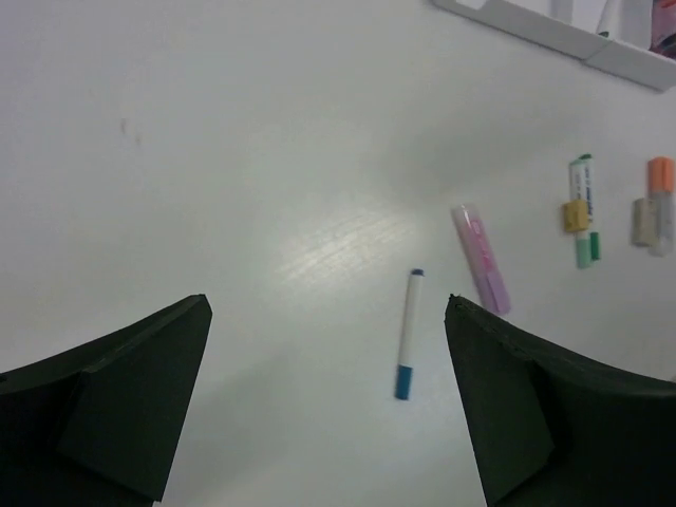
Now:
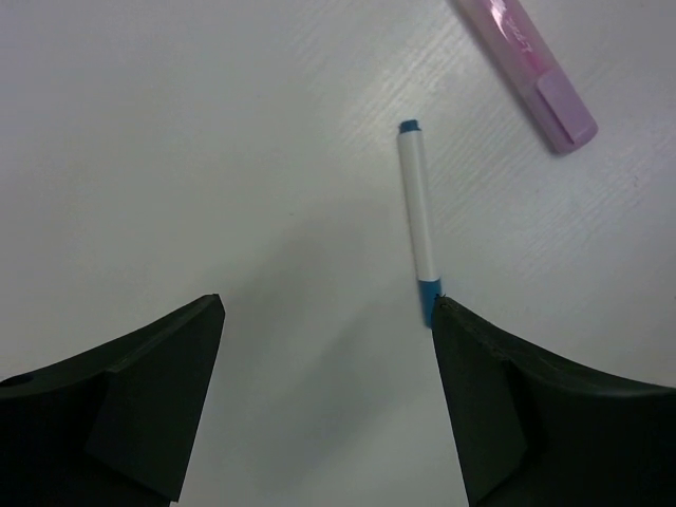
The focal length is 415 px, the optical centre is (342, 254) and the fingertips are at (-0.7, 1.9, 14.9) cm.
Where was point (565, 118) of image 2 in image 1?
[497, 297]
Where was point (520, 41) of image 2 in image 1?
[483, 251]
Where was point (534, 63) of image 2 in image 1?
[488, 264]
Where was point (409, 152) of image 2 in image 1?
[415, 286]
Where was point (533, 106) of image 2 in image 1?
[483, 285]
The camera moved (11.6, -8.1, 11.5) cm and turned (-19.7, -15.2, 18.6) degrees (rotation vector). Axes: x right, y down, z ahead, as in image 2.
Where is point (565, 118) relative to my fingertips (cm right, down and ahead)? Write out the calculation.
Same point in image 1: (497, 297)
Lens distortion: small
Without the rotation = (497, 297) rotated by (19.7, 15.2, -18.6) degrees = (633, 65)
Parallax in x = 633 − 565 = 68 px
Pixels from centre = 633 − 342 = 291 px
Depth = (focal length × move right − pixels from centre × move ahead) ÷ parallax = (415 × 11.6 − 291 × 11.5) ÷ 68 = (4814 − 3346.5) ÷ 68 = 1467.5 ÷ 68 = 21.6 cm
Right of the camera ≈ 11.8 cm
Down from the camera ≈ -7.1 cm
Offset = (right, down, depth) − fingertips = (11.8, -7.1, 21.6) − (-0.7, 1.9, 14.9) = (12.5, -9.0, 6.7) cm
If I closed now, would that point be between the fingertips? no
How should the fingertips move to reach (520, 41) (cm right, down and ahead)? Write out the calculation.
Same point in image 1: (483, 251)
Lens distortion: small
Without the rotation = (483, 251) rotated by (19.7, 15.2, -18.6) degrees = (604, 13)
Parallax in x = 604 − 520 = 84 px
Pixels from centre = 604 − 342 = 262 px
Depth = (focal length × move right − pixels from centre × move ahead) ÷ parallax = (415 × 11.6 − 262 × 11.5) ÷ 84 = (4814 − 3013) ÷ 84 = 1801 ÷ 84 = 21.4 cm
Right of the camera ≈ 9.3 cm
Down from the camera ≈ -11.1 cm
Offset = (right, down, depth) − fingertips = (9.3, -11.1, 21.4) − (-0.7, 1.9, 14.9) = (10.0, -13.0, 6.5) cm
If I closed now, would that point be between the fingertips? no
